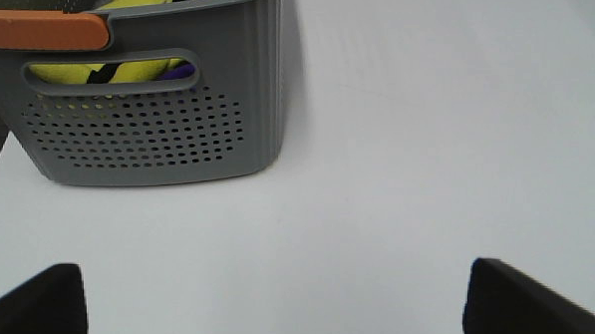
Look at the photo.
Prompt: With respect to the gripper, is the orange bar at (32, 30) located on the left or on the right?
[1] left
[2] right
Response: [1]

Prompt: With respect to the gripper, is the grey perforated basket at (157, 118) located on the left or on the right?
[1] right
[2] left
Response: [2]

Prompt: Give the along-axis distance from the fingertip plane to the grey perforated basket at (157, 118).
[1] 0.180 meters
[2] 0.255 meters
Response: [2]

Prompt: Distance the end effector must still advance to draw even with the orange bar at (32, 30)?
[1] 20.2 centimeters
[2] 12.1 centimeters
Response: [1]

